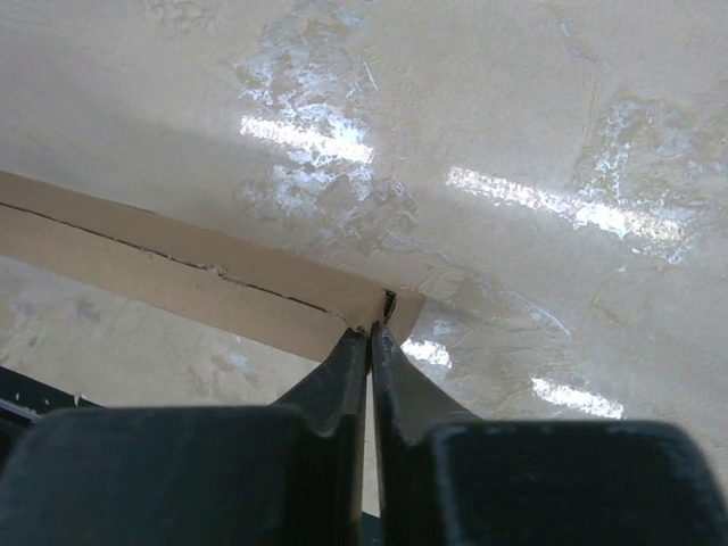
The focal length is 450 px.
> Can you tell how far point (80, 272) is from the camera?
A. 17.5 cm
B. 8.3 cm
A.
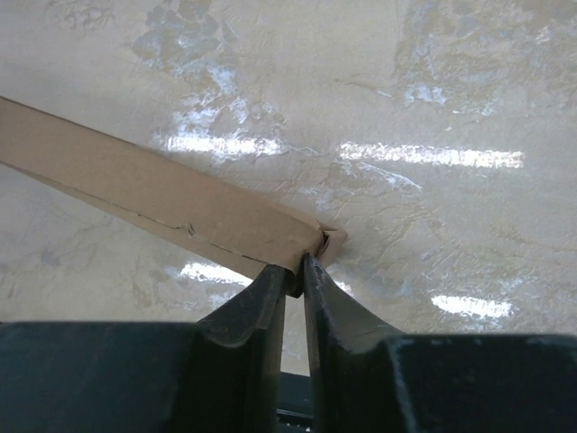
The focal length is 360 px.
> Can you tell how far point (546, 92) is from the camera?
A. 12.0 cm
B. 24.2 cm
B.
